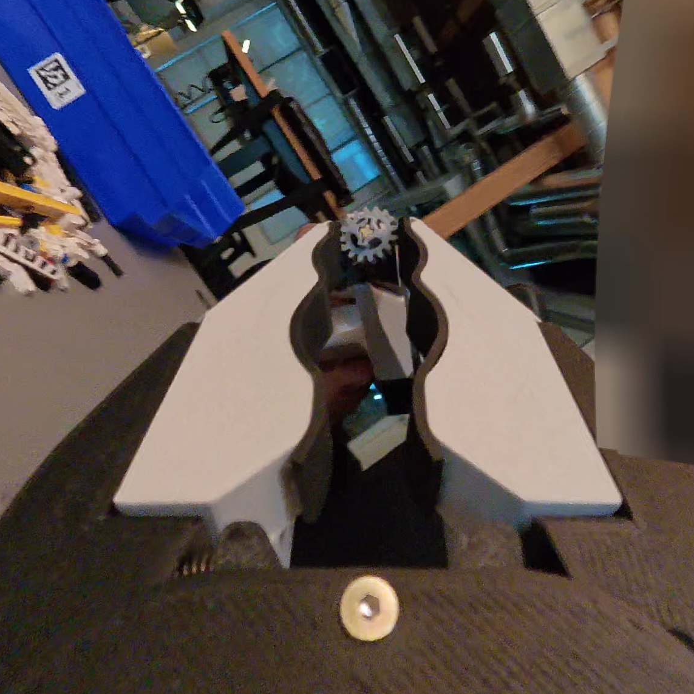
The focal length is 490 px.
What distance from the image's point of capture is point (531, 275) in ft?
14.84

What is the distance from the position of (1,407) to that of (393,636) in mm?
177

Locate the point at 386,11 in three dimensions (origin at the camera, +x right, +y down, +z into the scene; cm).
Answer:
(38.1, -320.5, 421.2)

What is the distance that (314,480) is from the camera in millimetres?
77

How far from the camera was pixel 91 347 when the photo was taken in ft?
0.88

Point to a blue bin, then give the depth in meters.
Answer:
(90, 96), 0.409 meters

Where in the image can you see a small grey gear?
[367,234]

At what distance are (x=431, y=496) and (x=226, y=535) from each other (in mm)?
32

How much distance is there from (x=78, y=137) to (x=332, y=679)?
0.48m

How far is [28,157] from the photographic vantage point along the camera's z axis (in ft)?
0.98

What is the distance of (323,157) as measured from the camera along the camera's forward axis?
165.7 cm

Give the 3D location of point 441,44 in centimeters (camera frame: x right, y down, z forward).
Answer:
(87.1, -279.2, 407.8)

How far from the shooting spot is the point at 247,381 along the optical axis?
8.5 cm

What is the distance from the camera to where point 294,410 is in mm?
80

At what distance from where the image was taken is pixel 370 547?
0.963ft
